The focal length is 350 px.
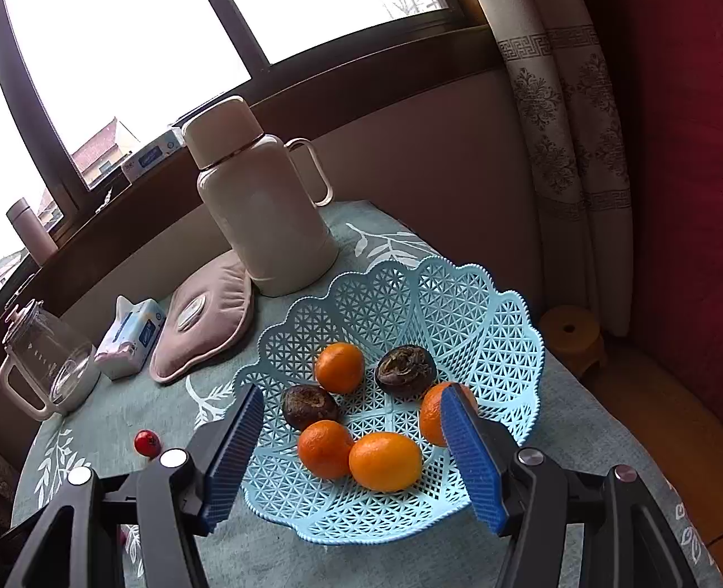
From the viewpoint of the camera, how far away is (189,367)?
363 mm

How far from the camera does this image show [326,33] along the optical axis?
24.26 inches

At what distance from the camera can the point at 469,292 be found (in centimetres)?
24.3

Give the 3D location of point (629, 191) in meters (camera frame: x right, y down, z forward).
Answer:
(0.653, -0.253, 0.622)

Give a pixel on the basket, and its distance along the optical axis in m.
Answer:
[493,328], 0.221 m

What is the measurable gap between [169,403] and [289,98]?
54.2 centimetres

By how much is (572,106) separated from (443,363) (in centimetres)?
69.1

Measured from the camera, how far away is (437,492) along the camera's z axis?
0.546ft

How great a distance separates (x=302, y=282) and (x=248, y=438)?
33.1 centimetres

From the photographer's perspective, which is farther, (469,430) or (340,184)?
(340,184)

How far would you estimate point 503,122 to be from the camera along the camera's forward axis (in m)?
0.712

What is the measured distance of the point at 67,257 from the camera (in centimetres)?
51.9

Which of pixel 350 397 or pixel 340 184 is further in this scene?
pixel 340 184

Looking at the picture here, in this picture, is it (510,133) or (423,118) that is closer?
(423,118)

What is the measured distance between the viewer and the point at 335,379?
0.252m

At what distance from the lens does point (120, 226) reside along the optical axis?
54.4 cm

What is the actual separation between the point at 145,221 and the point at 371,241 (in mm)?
451

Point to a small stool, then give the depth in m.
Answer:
[574,339], 0.826 m

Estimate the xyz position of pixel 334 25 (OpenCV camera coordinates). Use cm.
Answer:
(-5.4, -61.5, 61.0)

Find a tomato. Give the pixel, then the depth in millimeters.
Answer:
(147, 442), 280 millimeters

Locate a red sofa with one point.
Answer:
(717, 188)
